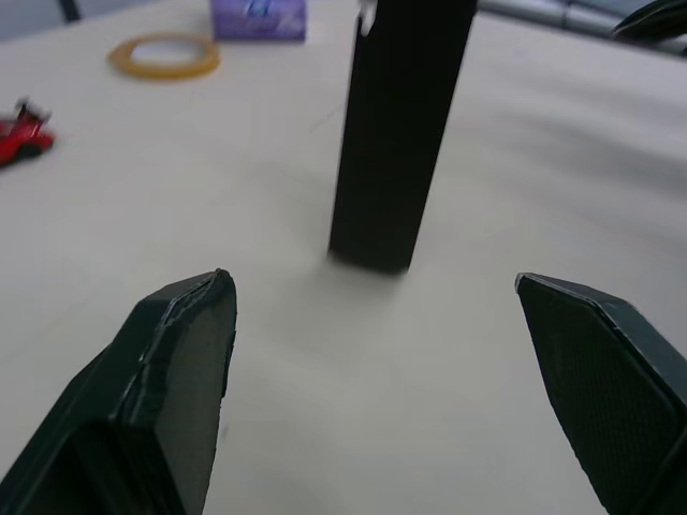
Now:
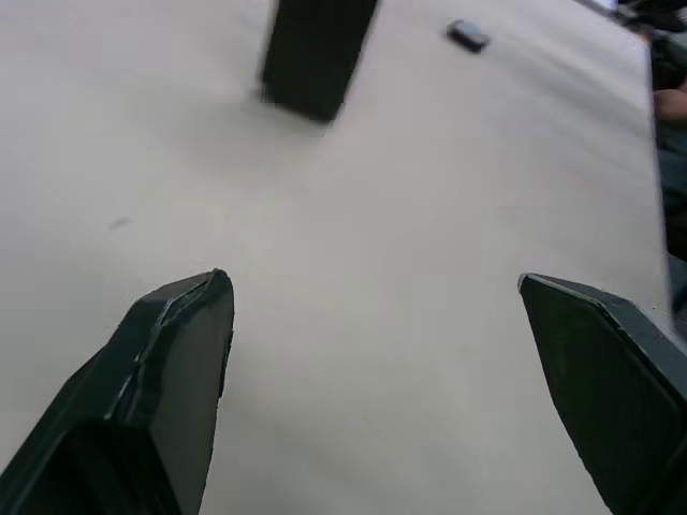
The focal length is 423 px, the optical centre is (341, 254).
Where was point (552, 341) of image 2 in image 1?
on the gripper
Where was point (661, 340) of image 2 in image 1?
on the gripper
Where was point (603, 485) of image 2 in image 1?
on the gripper
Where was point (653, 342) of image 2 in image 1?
on the gripper
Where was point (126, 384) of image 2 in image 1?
on the gripper
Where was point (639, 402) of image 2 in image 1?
on the gripper
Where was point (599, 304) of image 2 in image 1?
on the gripper
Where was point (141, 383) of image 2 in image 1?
on the gripper
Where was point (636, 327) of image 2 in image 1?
on the gripper
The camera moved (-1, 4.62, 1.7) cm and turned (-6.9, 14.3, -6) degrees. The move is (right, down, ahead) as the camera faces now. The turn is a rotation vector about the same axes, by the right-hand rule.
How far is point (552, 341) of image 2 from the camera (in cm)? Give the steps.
Same point in image 1: it moves with the camera, so can't triangulate
Estimated depth ≈ 8.6 cm
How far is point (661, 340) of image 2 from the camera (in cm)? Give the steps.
Same point in image 1: it moves with the camera, so can't triangulate
Estimated depth ≈ 6.4 cm
